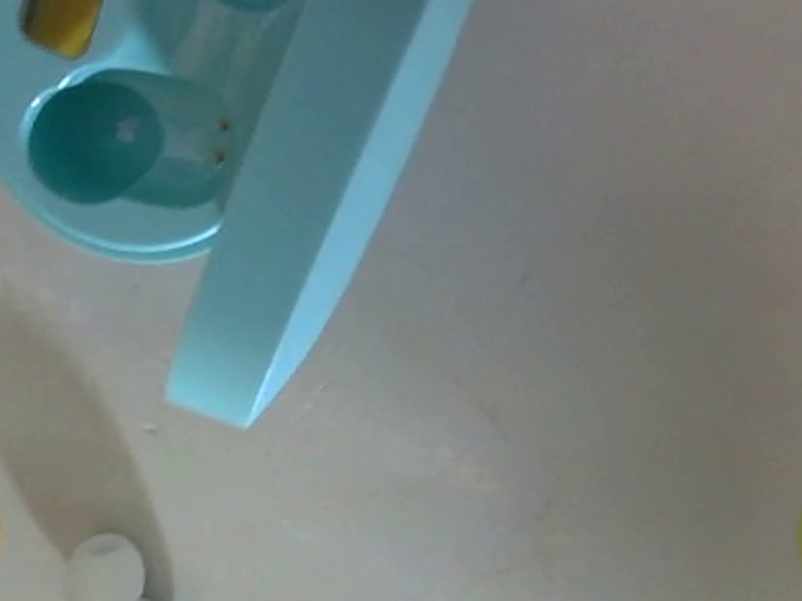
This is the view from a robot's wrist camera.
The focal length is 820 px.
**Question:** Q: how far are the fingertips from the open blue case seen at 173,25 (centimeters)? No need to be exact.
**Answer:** Approximately 6 centimeters.

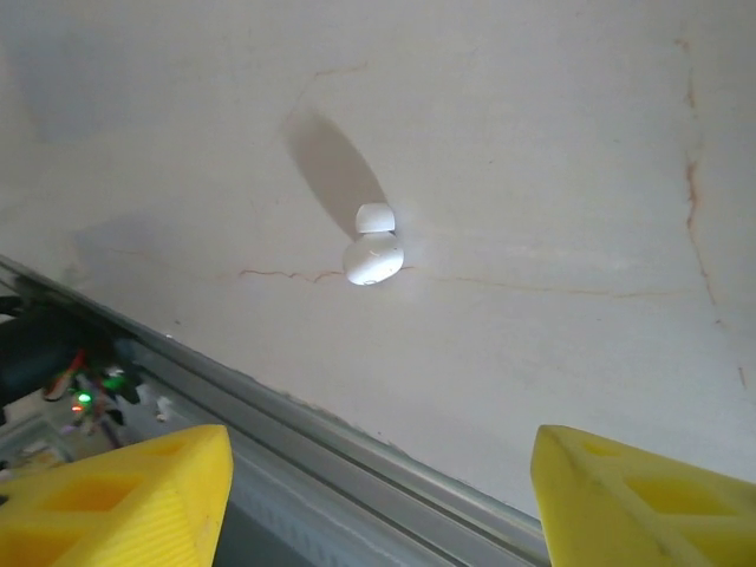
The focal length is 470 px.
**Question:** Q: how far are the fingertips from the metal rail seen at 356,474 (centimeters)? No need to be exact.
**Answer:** Approximately 14 centimeters.

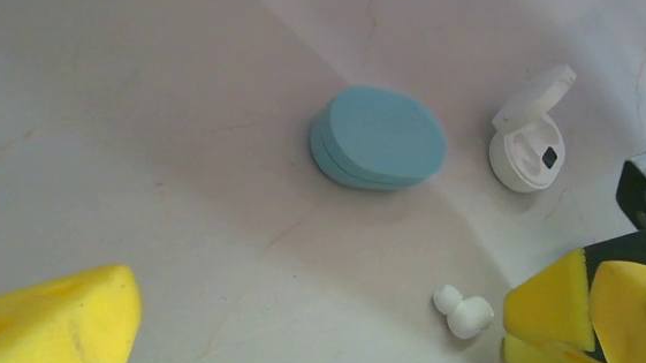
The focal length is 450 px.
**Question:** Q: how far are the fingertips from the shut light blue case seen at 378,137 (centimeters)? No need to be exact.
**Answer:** Approximately 9 centimeters.

